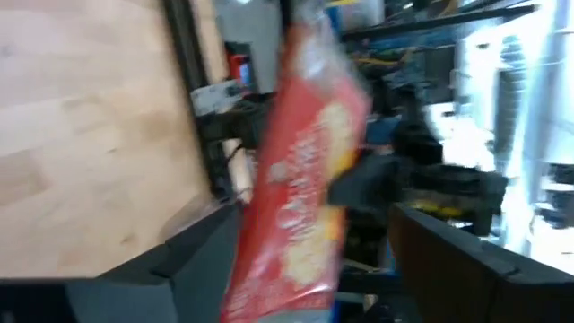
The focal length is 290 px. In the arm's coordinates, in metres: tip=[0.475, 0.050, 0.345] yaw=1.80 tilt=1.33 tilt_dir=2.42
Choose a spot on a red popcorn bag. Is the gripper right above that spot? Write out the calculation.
Red popcorn bag: pixel (319, 81)
Where the gripper would land: left of the image
Offset right in the image ~ 0.042 m
Offset up in the image ~ 0.080 m
Image right, in the arm's axes = (cos(yaw), sin(yaw)) = (cos(1.80), sin(1.80)) = (-0.227, 0.974)
Image up, in the arm's axes = (-sin(yaw), cos(yaw)) = (-0.974, -0.227)
Move = offset right * image right + offset up * image up = 0.042 * (-0.227, 0.974) + 0.080 * (-0.974, -0.227) = (-0.087, 0.023) m
Goal = tip + move = (0.475, 0.050) + (-0.087, 0.023) = (0.388, 0.073) m
Length of the move = sqrt((-0.087)**2 + 0.023**2) = 0.090 m
Lined up (within 0.02 m)? 0.090 >= 0.02, so no
